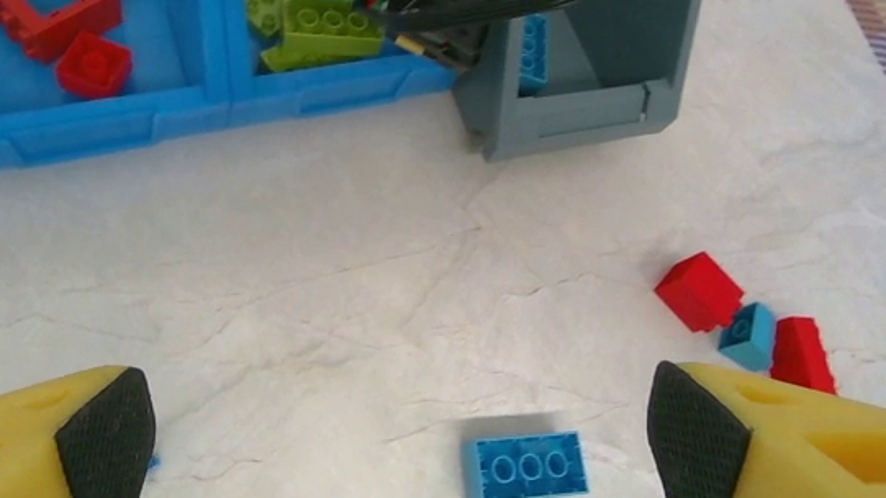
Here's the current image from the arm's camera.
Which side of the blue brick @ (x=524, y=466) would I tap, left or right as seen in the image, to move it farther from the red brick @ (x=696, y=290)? Right
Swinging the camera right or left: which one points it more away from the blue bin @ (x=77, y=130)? Right
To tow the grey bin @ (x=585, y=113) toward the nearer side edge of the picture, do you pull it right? Yes
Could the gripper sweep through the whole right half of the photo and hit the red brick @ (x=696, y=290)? Yes
